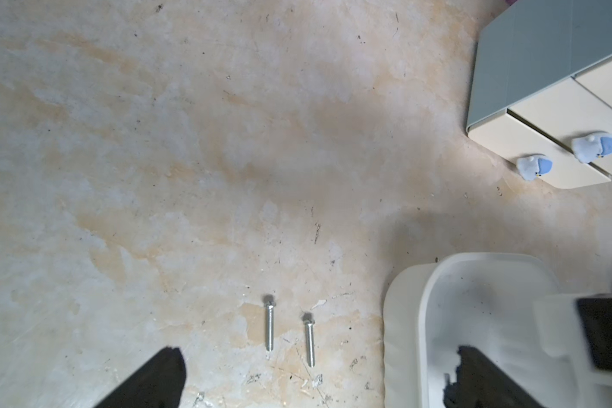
The screw seen at (308, 322): left or right of the hand?
a. right b. left
b
how much further does the gripper need to advance to be level with the screw seen at (308, 322)
a. 7.0cm b. 10.0cm
b
